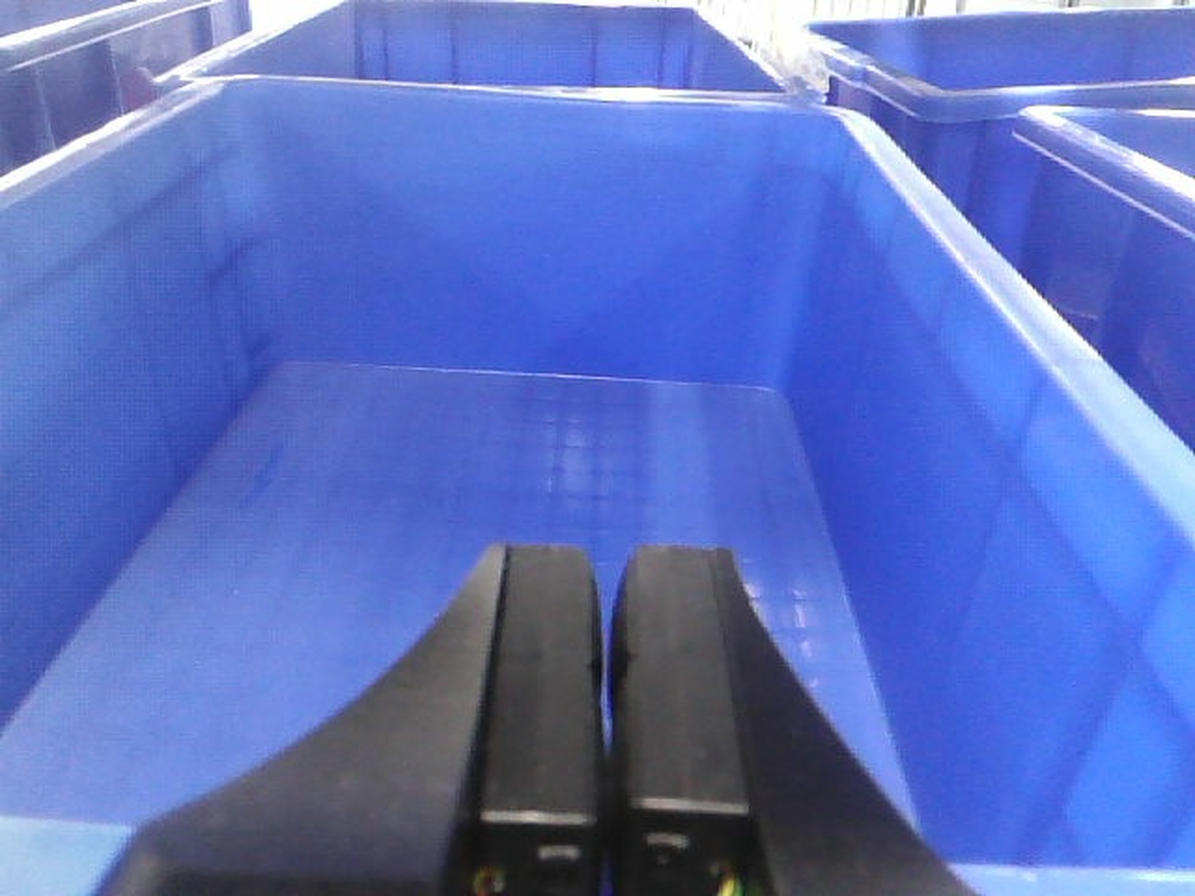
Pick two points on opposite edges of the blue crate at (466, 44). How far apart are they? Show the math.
Actual size ≈ 37.4 cm
Endpoints: (232, 44), (738, 46)
Apparent size = √((738 - 232)² + (46 - 44)²) = 506 px
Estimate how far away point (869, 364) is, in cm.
37.0
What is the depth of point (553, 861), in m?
0.072
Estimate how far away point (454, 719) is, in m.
0.078
